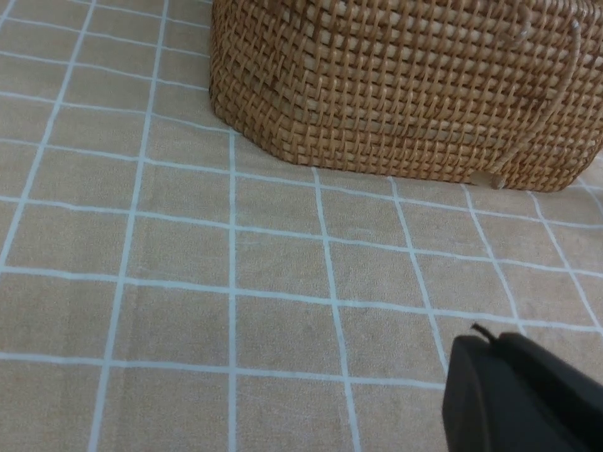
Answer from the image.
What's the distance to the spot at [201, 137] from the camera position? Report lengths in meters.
About 0.335 meters
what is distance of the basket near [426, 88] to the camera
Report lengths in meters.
About 0.302 meters
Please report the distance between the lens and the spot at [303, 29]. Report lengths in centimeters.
About 27.7 centimeters
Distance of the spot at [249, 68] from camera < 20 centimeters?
No
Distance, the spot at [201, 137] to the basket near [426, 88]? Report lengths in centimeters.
About 13.0 centimeters
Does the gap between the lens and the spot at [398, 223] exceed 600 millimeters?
No
